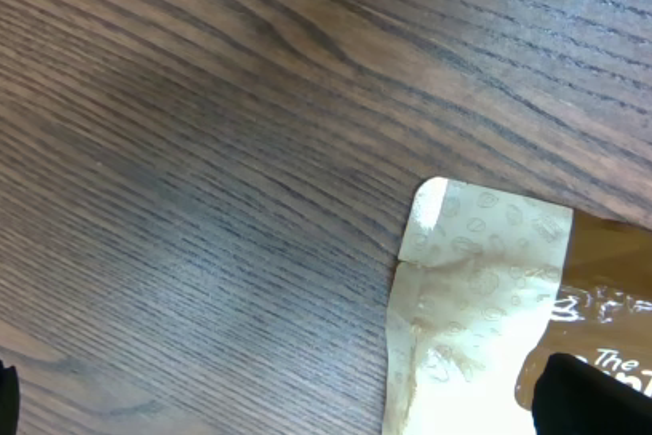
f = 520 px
Operator: Can you confirm the beige snack pouch lies to the right of the end effector? Yes or no?
Robot: yes
Operator: how far ahead of the gripper tips is the beige snack pouch along its axis
Report lengths in centimetres.
Robot: about 6.1 cm
